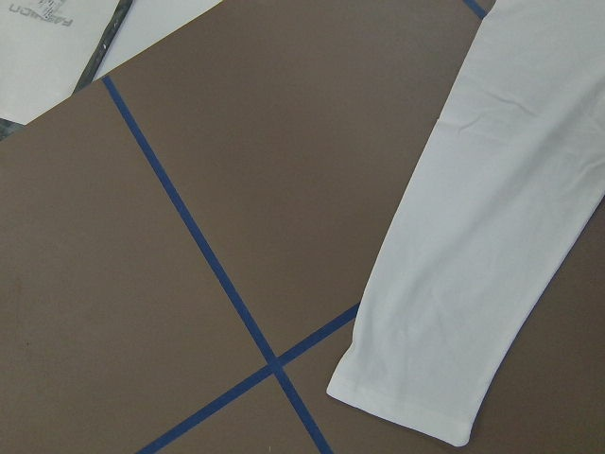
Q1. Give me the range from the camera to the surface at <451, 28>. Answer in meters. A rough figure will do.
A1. 0.49 m.

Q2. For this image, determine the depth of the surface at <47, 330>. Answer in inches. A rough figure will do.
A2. 18 in.

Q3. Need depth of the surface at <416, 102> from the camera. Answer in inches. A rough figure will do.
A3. 19 in.

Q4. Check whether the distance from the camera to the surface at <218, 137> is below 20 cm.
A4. No.

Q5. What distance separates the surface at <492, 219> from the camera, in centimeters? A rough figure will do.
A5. 43 cm.

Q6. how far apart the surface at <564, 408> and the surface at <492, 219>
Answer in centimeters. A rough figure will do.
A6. 18 cm.

